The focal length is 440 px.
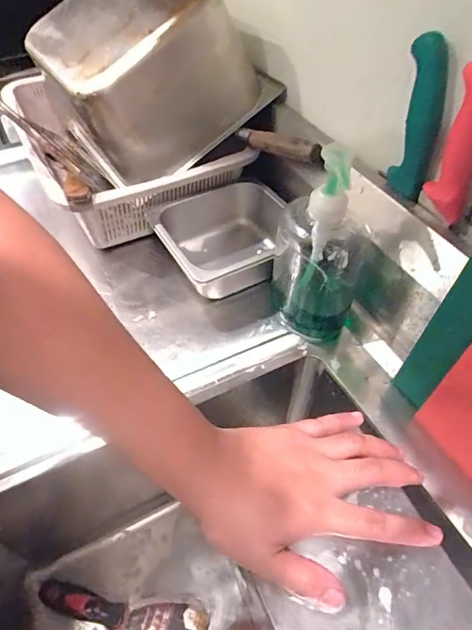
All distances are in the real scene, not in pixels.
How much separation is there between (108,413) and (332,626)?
21.3 cm

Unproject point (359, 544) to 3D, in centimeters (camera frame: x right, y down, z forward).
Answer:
(9.4, 17.5, 33.5)

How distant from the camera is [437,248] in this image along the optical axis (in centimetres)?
42.2

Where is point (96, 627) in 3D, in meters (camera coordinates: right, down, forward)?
(-0.166, 0.372, 0.515)

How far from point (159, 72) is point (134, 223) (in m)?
0.184

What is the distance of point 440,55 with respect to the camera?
37.8 cm

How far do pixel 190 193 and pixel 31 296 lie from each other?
0.366 metres

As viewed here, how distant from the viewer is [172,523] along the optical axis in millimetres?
590

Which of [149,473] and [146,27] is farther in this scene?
[146,27]

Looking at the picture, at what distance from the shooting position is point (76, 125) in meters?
0.728

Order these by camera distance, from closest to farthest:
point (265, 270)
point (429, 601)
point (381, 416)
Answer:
point (429, 601) → point (381, 416) → point (265, 270)

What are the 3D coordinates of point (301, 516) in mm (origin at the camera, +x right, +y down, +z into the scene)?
(48, 146, 317)

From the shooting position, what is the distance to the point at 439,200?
1.407ft

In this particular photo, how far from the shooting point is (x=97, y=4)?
1.891 feet

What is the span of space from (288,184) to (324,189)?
0.553ft

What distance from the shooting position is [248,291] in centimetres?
56.1

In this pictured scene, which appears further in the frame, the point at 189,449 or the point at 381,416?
the point at 381,416

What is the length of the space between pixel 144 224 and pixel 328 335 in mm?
282

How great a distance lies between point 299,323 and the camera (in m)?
0.505

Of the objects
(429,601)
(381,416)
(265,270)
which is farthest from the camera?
(265,270)

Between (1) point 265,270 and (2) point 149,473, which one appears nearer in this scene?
(2) point 149,473

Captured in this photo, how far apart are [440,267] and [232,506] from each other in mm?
287

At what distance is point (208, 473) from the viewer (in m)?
0.313
